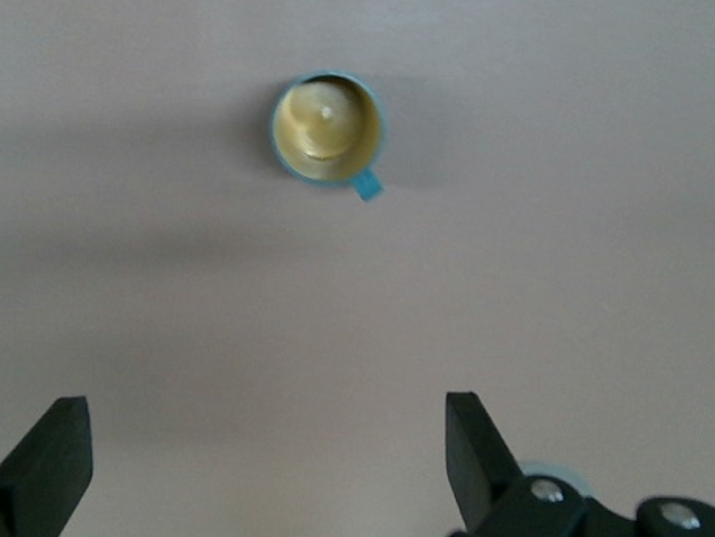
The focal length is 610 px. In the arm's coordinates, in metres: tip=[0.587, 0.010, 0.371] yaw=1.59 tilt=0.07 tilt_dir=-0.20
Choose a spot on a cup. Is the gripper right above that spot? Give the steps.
Cup: at (330, 127)
Where the gripper would land: (297, 178)
Offset right in the picture ≈ 0.029 m
Offset up in the picture ≈ 0.042 m
Picture right, in the arm's axes = (cos(yaw), sin(yaw)) = (cos(1.59), sin(1.59)) = (-0.019, 1.000)
Picture up, in the arm's axes = (-sin(yaw), cos(yaw)) = (-1.000, -0.019)
Move = offset right × picture right + offset up × picture up = 0.029 × (-0.019, 1.000) + 0.042 × (-1.000, -0.019) = (-0.043, 0.028) m
Goal = tip + move = (0.587, 0.010) + (-0.043, 0.028) = (0.544, 0.038) m
Distance to move = √((-0.043)² + 0.028²) = 0.051 m
Lined up (within 0.02 m)? 0.051 ≥ 0.02, so no
